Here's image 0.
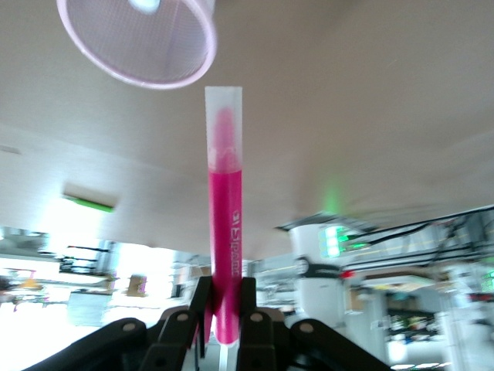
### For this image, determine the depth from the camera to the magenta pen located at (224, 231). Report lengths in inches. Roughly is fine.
Estimated at 5 in.

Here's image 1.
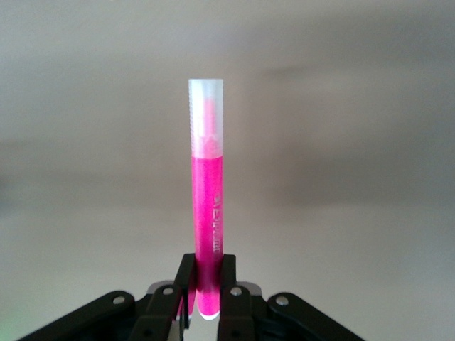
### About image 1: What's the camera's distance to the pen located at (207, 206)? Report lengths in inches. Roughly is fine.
Maybe 5 in.

